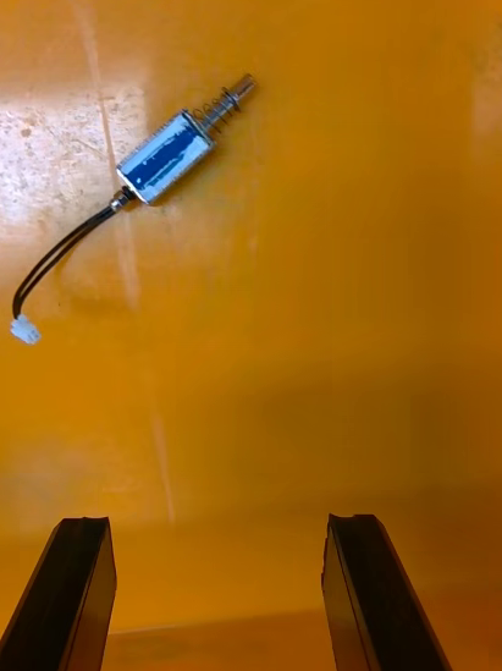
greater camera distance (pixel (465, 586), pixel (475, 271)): Pixel (465, 586)
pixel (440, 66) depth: 15.8 centimetres
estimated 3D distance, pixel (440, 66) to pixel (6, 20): 14.4 centimetres
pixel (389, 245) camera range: 17.4 centimetres
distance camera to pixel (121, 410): 18.6 centimetres
